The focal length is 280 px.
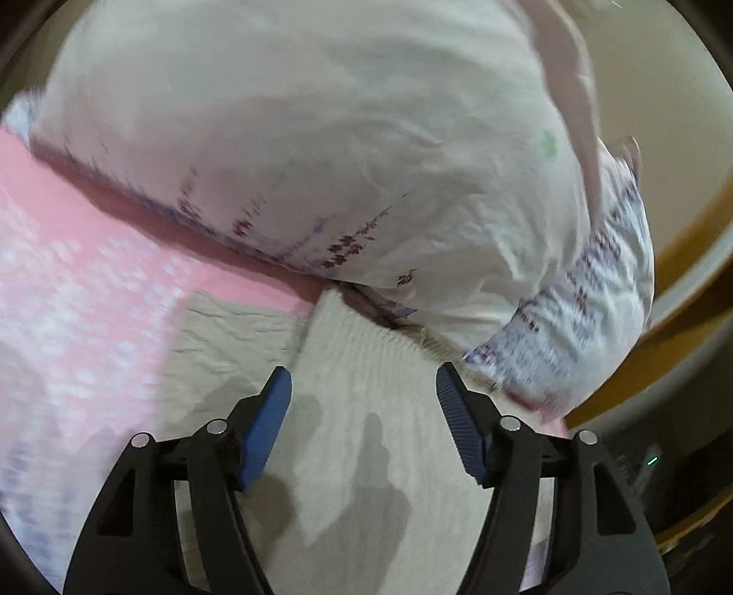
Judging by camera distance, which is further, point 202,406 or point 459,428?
point 202,406

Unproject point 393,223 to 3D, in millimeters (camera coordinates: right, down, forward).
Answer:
(16, -43, 158)

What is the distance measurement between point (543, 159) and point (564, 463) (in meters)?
0.169

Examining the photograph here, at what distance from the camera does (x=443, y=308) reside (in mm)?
218

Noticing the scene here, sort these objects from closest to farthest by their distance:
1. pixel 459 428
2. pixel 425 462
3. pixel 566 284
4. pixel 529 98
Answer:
pixel 459 428
pixel 529 98
pixel 425 462
pixel 566 284

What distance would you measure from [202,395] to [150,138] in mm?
134

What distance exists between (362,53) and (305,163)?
0.199 feet

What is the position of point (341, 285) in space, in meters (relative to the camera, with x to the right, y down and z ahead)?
(-0.020, -0.010, 0.232)

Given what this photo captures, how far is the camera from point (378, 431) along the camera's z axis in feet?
0.591

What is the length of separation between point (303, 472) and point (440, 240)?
15.5cm

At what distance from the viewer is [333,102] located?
0.103 meters

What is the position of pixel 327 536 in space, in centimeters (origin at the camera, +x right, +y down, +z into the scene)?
(-2.1, 13.0, 11.2)

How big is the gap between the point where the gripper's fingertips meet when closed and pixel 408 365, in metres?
0.117

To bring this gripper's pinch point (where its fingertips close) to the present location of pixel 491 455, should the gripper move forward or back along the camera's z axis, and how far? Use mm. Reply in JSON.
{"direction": "back", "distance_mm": 65}

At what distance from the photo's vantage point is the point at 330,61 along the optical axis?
0.296 ft

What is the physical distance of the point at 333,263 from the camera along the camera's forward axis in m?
0.189

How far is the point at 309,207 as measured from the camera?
145mm

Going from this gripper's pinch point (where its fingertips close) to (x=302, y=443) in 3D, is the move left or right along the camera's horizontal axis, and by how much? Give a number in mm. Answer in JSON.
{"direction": "left", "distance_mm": 35}

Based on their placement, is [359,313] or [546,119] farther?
[359,313]

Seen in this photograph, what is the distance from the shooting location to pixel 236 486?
60 millimetres

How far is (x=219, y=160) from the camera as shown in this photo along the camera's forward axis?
0.371 feet

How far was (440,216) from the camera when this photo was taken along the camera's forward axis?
154mm

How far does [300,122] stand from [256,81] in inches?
1.18

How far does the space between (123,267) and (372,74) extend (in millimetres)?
167

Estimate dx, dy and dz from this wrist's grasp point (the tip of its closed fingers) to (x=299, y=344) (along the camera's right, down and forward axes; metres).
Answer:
(-0.042, -0.005, 0.045)

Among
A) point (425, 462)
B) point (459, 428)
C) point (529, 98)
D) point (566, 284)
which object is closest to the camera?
point (459, 428)

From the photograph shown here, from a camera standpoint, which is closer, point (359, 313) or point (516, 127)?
point (516, 127)
